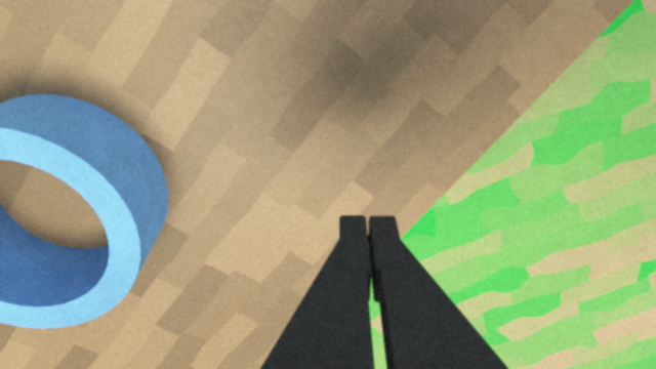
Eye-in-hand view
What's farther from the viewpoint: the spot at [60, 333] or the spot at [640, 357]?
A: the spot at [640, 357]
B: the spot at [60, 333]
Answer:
A
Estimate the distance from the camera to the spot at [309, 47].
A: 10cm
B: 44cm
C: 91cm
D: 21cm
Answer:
D
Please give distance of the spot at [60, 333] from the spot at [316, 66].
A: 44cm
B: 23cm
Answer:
B
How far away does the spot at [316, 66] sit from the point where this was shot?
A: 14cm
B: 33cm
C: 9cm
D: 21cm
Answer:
D
